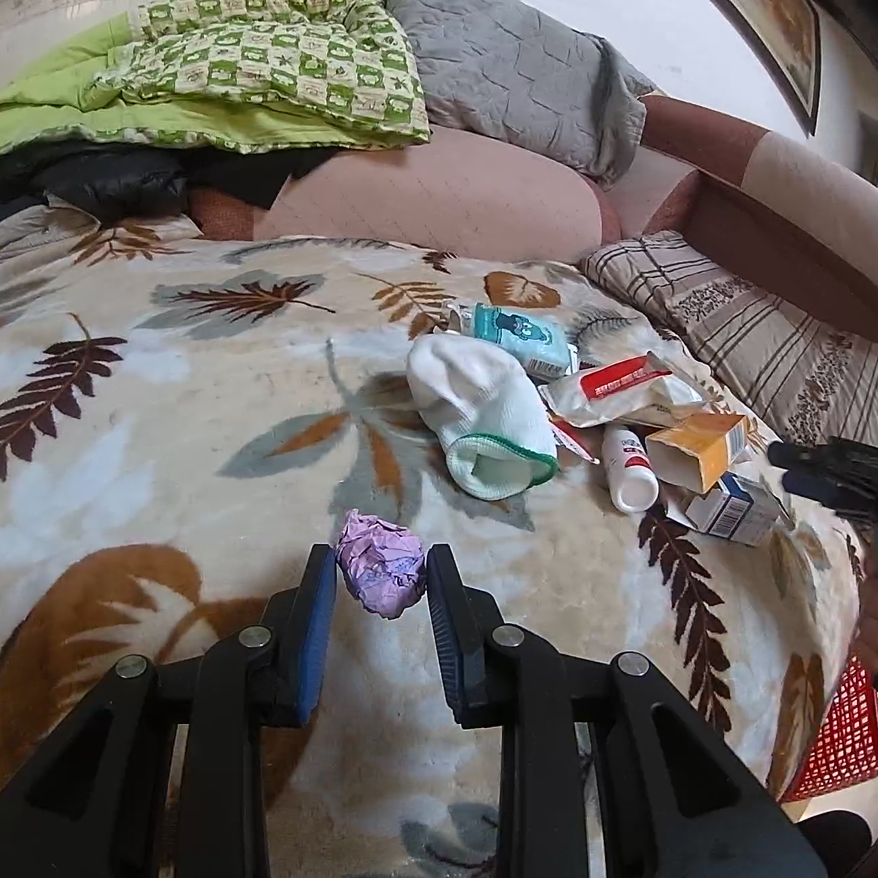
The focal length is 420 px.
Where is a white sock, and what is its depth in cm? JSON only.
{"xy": [479, 419], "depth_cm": 20.9}
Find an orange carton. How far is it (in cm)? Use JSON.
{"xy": [699, 450], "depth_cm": 19.9}
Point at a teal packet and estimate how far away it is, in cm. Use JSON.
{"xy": [523, 335], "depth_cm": 28.3}
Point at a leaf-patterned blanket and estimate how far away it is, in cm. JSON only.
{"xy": [115, 433], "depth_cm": 17.9}
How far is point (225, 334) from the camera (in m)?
0.264
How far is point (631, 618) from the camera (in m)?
0.162
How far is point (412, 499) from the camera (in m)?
0.195
